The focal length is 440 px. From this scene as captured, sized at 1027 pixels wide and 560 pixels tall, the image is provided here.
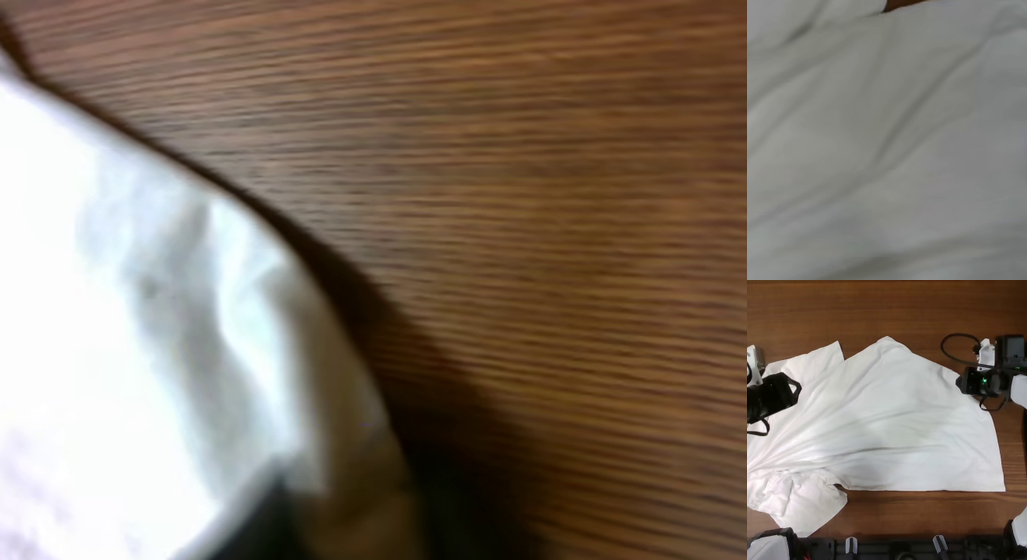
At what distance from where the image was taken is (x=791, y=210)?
288mm

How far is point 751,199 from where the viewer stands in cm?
27.4

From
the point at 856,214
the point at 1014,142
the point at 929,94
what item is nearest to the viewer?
the point at 856,214

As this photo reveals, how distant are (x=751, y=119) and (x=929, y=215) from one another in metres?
0.154

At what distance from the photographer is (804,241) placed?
0.291 m

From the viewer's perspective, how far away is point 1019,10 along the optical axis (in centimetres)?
40.7

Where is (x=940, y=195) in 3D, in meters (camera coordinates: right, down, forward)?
(0.041, 0.043, 0.351)

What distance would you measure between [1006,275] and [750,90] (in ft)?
0.855

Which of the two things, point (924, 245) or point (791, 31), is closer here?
point (791, 31)

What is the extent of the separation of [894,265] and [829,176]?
84mm

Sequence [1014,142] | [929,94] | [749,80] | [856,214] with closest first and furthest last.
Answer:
[749,80], [856,214], [929,94], [1014,142]

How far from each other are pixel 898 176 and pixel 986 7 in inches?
6.69

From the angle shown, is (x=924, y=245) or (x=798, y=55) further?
(x=924, y=245)

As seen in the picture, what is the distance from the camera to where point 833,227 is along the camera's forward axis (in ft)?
0.991

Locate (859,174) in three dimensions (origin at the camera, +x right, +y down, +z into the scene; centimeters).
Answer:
(-2.1, 2.5, 31.6)

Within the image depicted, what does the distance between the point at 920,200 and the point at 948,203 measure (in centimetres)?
2.8

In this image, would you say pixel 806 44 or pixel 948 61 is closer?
pixel 806 44

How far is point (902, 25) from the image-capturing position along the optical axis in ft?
1.128

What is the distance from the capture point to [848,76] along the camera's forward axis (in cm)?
31.7

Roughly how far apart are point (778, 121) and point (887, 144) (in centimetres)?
8.4

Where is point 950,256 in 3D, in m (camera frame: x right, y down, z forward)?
(0.049, 0.092, 0.351)

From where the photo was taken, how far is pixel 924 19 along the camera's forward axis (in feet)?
1.165

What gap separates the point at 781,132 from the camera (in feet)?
0.945
